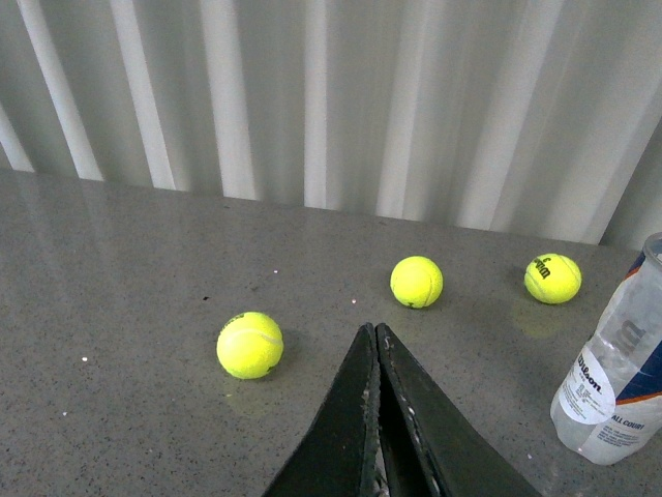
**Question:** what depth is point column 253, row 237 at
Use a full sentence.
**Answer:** Measured from the camera, point column 253, row 237 is 67.0 cm away.

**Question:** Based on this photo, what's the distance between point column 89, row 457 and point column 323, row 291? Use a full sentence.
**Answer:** Going straight from point column 89, row 457 to point column 323, row 291 covers 31.3 cm.

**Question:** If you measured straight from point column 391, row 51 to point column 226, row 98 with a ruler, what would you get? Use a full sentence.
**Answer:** The distance of point column 391, row 51 from point column 226, row 98 is about 27.4 cm.

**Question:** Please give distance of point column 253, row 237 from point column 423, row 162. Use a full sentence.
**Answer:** The estimated distance from point column 423, row 162 to point column 253, row 237 is 30.4 cm.

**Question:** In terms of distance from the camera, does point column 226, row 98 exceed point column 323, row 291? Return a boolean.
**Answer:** True

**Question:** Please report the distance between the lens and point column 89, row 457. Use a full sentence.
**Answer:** Along the camera's viewing axis, point column 89, row 457 is 35.7 cm out.

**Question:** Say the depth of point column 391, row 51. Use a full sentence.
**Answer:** Along the camera's viewing axis, point column 391, row 51 is 60.1 cm out.

